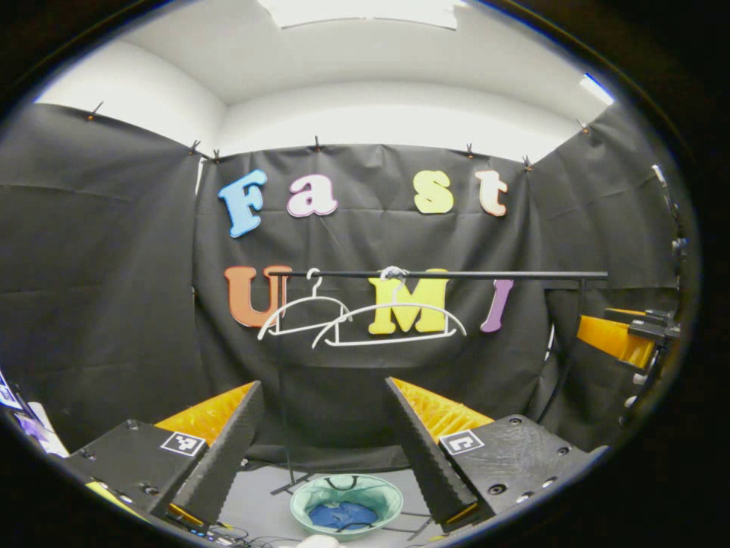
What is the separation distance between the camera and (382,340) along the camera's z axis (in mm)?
878

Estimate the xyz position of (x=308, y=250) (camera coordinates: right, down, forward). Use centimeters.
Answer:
(-21.8, -10.3, 91.9)

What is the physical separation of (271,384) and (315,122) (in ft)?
5.82

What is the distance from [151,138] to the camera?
1.804 feet

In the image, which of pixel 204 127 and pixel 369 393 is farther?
pixel 204 127

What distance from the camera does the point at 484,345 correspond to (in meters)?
0.90

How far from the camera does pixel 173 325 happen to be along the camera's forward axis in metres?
0.71

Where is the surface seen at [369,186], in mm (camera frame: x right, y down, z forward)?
(31, -410, 946)

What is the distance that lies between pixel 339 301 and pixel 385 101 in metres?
1.64

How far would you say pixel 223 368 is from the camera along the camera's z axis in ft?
2.83

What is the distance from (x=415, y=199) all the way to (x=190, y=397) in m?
1.33

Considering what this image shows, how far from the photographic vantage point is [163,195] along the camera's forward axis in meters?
0.68

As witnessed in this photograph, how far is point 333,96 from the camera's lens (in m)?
1.36

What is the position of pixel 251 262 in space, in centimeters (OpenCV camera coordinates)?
(-45.5, -5.6, 90.2)

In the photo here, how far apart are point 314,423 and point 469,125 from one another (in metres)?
2.21

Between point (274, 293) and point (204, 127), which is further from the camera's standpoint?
point (204, 127)

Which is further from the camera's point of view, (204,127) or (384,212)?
(204,127)

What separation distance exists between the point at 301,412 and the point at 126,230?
3.595ft

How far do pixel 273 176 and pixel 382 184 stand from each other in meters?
0.47

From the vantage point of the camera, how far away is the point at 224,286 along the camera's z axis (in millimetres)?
877

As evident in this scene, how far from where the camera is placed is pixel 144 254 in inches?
23.89
